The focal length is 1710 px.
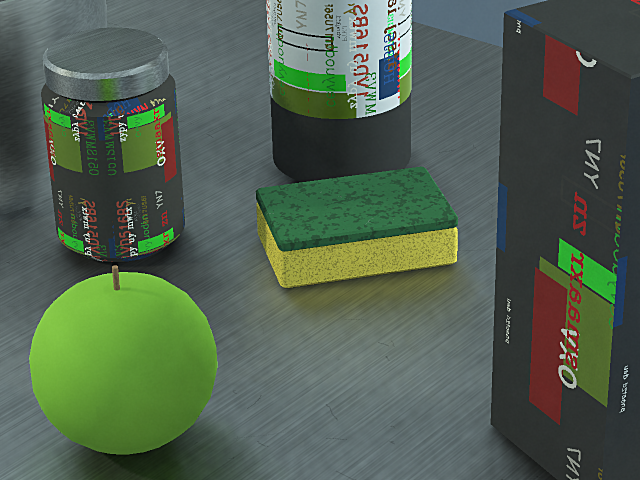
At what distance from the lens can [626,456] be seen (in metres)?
0.658

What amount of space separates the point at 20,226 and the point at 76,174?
0.248 ft

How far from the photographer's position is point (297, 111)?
895mm

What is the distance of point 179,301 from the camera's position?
2.260ft

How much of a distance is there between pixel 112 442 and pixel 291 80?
27.4 cm

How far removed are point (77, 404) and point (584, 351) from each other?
0.198 meters

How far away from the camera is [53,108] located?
80.8 cm

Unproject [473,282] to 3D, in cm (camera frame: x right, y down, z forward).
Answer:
(7.4, 2.0, 82.0)

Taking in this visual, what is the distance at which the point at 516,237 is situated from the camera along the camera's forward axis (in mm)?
661

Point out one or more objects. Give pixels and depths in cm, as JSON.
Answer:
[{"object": "jar", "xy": [113, 144], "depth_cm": 80.7}]

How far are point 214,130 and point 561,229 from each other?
0.375 metres

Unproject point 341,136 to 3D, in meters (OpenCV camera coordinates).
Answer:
(0.011, -0.054, 0.894)

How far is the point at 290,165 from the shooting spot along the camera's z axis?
0.916m

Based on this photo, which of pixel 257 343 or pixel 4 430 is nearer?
pixel 4 430

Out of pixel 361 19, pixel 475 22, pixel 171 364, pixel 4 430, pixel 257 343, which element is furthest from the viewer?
pixel 475 22

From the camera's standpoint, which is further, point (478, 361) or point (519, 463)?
point (478, 361)

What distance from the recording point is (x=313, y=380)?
2.463ft

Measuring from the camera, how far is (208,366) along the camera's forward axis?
689 mm
